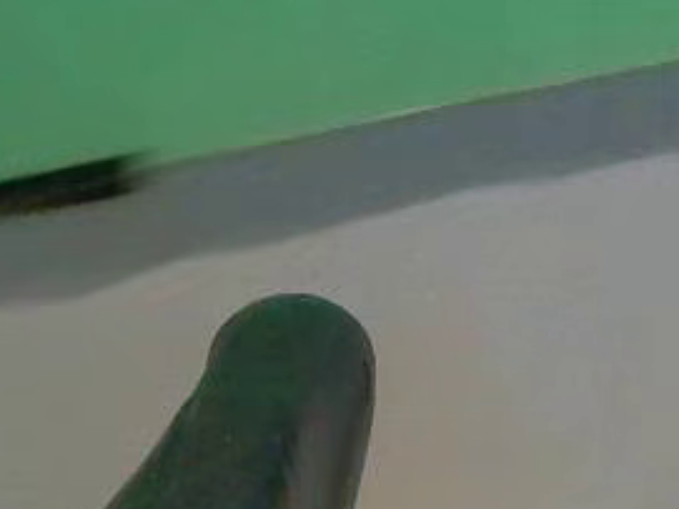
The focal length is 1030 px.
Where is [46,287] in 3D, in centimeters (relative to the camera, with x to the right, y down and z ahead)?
(-9.6, 1.1, 35.6)

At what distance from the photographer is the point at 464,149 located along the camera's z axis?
1.164ft

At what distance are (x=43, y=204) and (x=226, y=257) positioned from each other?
63 millimetres

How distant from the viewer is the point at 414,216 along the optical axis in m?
0.366

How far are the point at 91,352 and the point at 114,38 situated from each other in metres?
0.122

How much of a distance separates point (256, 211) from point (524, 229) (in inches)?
3.96

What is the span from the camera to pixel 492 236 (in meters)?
0.377

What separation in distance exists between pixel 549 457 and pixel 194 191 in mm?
207

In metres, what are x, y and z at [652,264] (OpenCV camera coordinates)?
(0.127, 0.004, 0.399)

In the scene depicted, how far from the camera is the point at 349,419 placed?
0.304ft

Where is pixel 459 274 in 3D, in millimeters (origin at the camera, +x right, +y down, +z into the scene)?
(46, 8, 384)

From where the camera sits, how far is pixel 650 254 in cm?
39.7

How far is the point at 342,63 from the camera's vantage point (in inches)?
12.53

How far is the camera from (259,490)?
0.221ft

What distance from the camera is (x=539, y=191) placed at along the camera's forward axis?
370mm

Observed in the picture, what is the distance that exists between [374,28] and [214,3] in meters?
0.048

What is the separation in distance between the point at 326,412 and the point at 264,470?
1.4cm

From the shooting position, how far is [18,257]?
34.8cm
